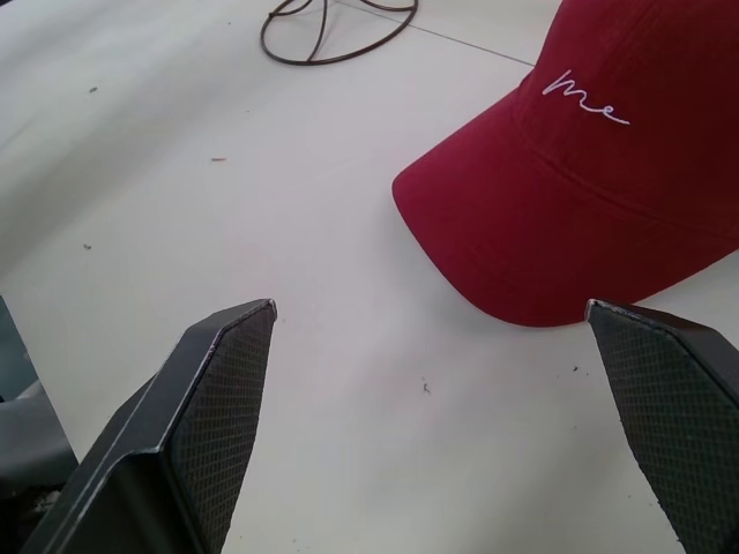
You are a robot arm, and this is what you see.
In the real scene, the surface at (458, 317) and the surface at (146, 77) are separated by 37.9 centimetres, point to point.
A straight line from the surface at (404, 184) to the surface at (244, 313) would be 18.1 centimetres long.
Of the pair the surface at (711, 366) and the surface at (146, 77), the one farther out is the surface at (146, 77).
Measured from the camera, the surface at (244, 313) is 8.4 centimetres away.
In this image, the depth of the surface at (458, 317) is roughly 21.1 centimetres.
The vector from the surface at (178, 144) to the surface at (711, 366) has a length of 36.5 centimetres.
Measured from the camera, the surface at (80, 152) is 37.6 centimetres away.
